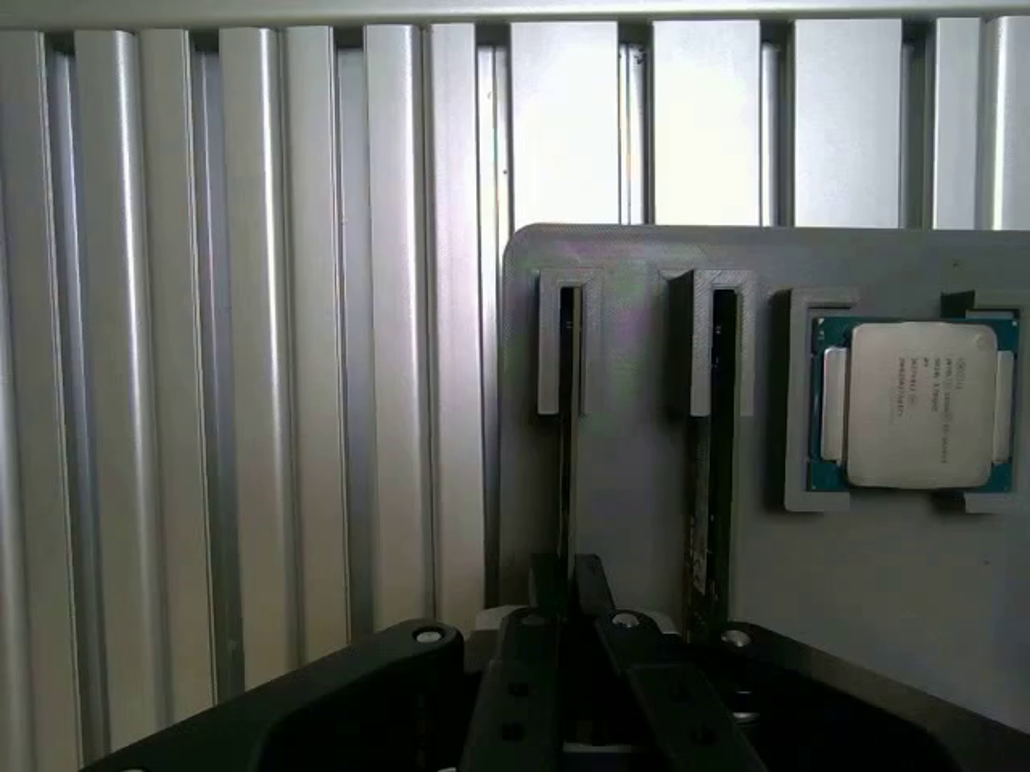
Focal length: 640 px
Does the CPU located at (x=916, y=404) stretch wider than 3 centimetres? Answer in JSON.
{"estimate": true}
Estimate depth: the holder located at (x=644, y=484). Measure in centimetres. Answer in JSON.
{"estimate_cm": 17}
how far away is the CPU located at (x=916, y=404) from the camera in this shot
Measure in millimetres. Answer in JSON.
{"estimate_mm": 157}
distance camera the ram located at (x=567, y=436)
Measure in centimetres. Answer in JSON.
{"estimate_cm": 16}
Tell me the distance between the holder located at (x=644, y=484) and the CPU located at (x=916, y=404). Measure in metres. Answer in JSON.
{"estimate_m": 0.07}
